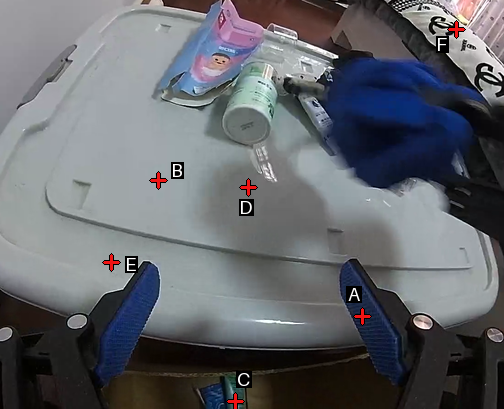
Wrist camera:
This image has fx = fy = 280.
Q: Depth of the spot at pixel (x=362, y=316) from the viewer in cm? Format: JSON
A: {"result_cm": 8.9}
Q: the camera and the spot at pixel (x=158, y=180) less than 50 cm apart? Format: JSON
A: {"result": true}
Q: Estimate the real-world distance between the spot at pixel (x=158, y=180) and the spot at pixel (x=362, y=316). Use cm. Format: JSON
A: {"result_cm": 18.6}
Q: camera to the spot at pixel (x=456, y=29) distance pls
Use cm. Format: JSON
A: {"result_cm": 53.0}
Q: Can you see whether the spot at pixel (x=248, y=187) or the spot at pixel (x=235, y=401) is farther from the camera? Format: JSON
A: {"result": "spot at pixel (x=235, y=401)"}
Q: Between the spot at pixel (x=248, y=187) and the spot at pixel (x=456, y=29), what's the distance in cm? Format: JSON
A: {"result_cm": 81.4}
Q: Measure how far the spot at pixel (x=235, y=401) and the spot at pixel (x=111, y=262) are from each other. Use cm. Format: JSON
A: {"result_cm": 40.1}
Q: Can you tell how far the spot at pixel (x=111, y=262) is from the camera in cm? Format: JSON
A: {"result_cm": 17.7}
